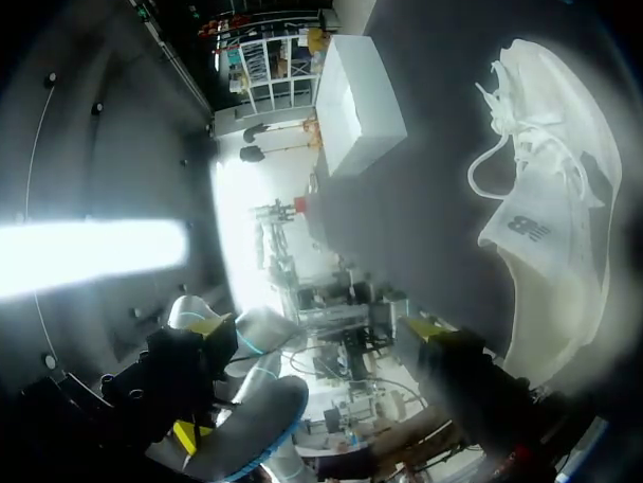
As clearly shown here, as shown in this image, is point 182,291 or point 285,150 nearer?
point 182,291

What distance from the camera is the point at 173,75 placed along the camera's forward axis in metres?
2.47

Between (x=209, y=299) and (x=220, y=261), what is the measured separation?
91.0 centimetres

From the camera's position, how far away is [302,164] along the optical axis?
462.1 cm

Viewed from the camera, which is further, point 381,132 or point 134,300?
point 134,300

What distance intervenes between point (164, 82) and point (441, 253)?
4313 millimetres

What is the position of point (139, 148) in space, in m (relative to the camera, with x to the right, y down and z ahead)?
(-2.534, -1.280, 2.126)

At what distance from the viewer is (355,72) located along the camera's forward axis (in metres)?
0.36

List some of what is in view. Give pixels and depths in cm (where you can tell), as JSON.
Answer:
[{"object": "shoe", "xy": [553, 226]}, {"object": "white box", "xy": [357, 99], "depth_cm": 36.3}]

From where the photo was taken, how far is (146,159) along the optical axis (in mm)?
2350

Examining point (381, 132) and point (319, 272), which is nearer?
point (381, 132)

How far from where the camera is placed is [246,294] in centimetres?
458.2

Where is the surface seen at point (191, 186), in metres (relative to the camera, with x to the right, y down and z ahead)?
(-2.662, -1.115, 3.945)

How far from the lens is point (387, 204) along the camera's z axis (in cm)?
56.4

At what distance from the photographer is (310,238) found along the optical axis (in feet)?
14.46

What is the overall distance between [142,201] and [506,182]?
11.566 ft

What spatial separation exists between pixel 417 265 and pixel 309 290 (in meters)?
3.84

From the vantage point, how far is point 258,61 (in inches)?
104.25
